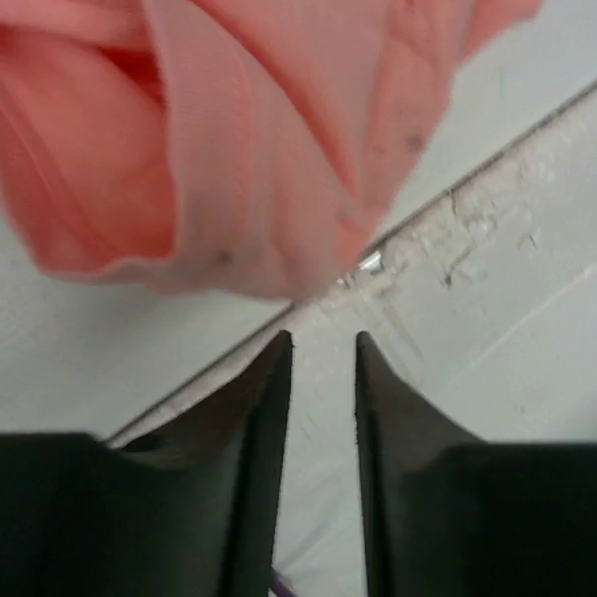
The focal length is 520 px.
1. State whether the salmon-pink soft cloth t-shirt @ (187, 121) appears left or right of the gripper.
Left
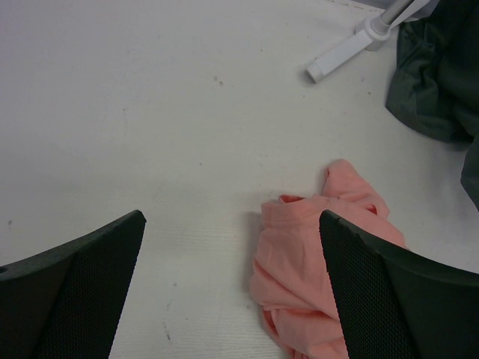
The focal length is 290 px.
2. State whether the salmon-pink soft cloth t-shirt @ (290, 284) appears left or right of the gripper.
Right
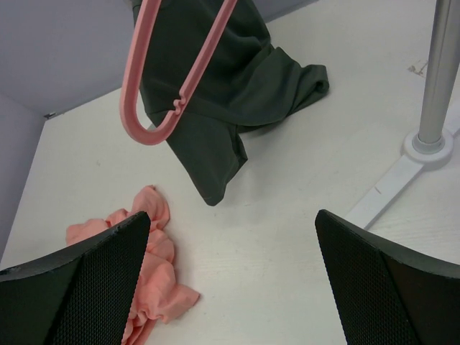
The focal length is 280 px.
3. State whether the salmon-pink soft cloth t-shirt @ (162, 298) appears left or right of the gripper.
Left
